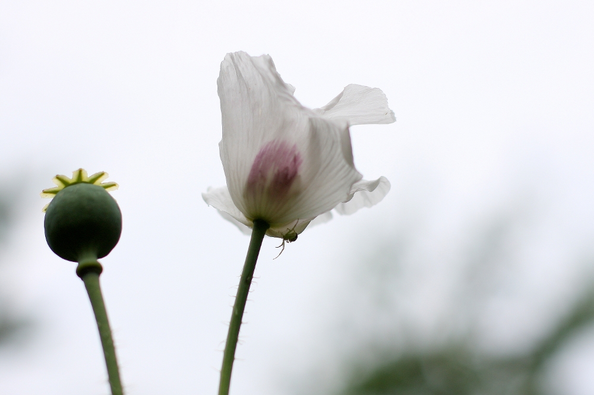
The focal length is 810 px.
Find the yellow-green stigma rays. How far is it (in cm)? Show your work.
Position in the image: (77, 180)
Opposite edges: (39, 193), (108, 176)
Span in pixels = sqrt((108 - 39)^2 + (193 - 176)^2) = 71 px
Real span: about 3.0 cm
Depth = focal length * real span / span in pixels = 810 * 3.0 / 71 = 34.2 cm
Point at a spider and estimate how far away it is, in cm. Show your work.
Position in the image: (288, 238)
Opposite edges: (274, 258), (298, 220)
Span in pixels = sqrt((298 - 274)^2 + (258 - 220)^2) = 45 px
Real span: about 2.0 cm
Depth = focal length * real span / span in pixels = 810 * 2.0 / 45 = 36.0 cm
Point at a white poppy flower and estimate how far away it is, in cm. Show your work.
Position in the image: (290, 150)
Opposite edges: (217, 81), (354, 211)
Span in pixels = sqrt((354 - 217)^2 + (211 - 81)^2) = 189 px
Real span: about 8.0 cm
Depth = focal length * real span / span in pixels = 810 * 8.0 / 189 = 34.3 cm
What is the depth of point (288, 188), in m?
0.347
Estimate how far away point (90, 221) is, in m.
0.314
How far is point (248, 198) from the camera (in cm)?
35.0
